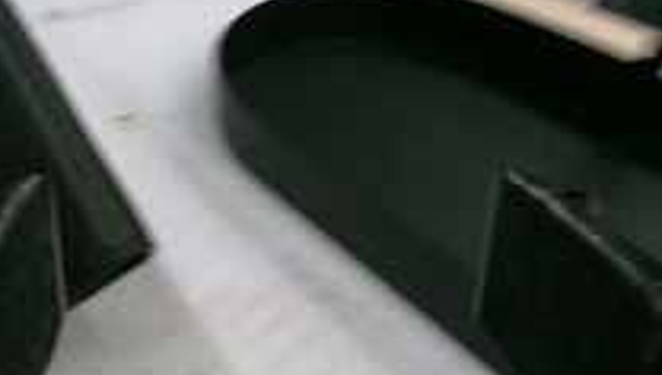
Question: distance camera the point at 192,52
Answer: Along the camera's viewing axis, the point at 192,52 is 0.358 metres out.

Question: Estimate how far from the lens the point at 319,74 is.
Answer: The picture puts the point at 319,74 at a depth of 0.347 metres.

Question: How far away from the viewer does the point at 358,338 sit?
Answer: The point at 358,338 lies at roughly 0.217 metres from the camera.

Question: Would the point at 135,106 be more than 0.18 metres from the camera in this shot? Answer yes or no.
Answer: yes

